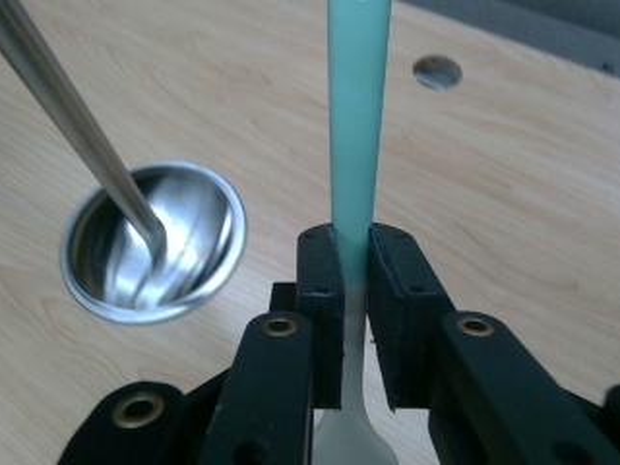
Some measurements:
<question>Would you say the teal handle at (359, 107) sits under 6in away from the camera? Answer yes or no.</question>
<answer>yes</answer>
<question>camera to the spot at pixel (301, 219) distance pls
Reply in plain English.</question>
<answer>13.4in.</answer>
<question>How much distance lies between the teal handle at (359, 107) and the spot at pixel (305, 345), point to point? Reply in plain English.</question>
<answer>About 1.8in.</answer>
<question>How far is the spot at pixel (518, 84) from where the picture was taken? Reply in plain English.</question>
<answer>That's 16.0in.</answer>
<question>How much distance separates the camera from the spot at pixel (574, 390)? Reply in plain English.</question>
<answer>It's roughly 10.7in from the lens.</answer>
